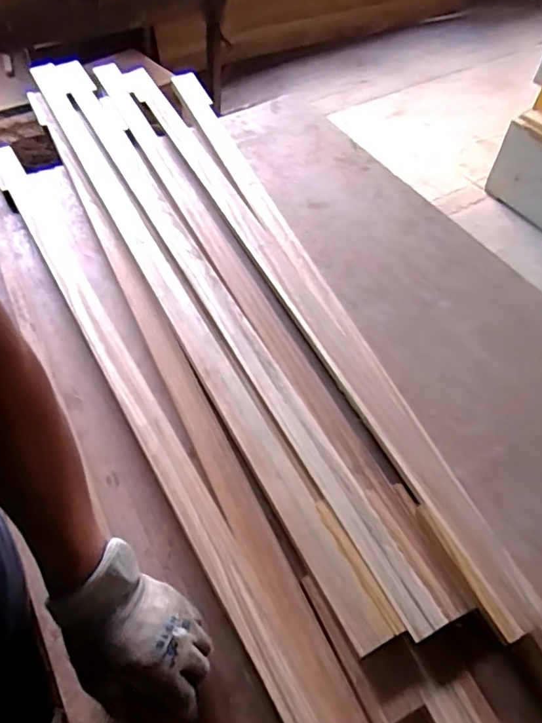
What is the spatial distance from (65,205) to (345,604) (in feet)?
2.624

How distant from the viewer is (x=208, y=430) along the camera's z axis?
0.644 metres

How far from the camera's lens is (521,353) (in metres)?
0.746

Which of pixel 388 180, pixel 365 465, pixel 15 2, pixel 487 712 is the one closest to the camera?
pixel 487 712

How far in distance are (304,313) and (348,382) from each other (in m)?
0.138

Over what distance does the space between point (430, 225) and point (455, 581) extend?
598 millimetres

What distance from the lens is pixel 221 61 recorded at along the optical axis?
232.7 cm

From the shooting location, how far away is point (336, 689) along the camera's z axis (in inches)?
19.41

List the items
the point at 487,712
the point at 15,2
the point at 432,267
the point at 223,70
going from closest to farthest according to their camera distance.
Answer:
the point at 487,712 → the point at 432,267 → the point at 15,2 → the point at 223,70

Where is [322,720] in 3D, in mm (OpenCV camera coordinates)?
(44, 310, 462)

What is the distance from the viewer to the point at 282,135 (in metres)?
1.080

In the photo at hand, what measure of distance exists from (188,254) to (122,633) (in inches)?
21.27

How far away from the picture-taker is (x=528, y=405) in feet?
2.276

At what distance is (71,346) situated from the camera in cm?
73.6

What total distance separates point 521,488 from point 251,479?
319 mm

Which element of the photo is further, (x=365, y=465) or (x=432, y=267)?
(x=432, y=267)

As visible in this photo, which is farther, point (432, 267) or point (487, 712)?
point (432, 267)

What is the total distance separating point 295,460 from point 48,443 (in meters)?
0.284

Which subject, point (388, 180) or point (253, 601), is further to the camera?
point (388, 180)

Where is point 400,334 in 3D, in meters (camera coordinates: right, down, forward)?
(0.188, -0.040, 0.774)

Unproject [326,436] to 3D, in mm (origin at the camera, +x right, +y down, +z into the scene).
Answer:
(65, 89, 628)

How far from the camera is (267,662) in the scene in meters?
0.487

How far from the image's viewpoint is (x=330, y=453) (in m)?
0.613
